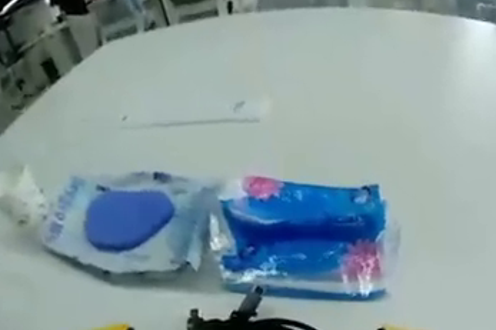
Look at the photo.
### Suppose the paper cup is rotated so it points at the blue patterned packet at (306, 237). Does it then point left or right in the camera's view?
right

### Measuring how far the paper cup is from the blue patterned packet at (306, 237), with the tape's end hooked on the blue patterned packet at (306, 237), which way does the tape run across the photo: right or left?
left

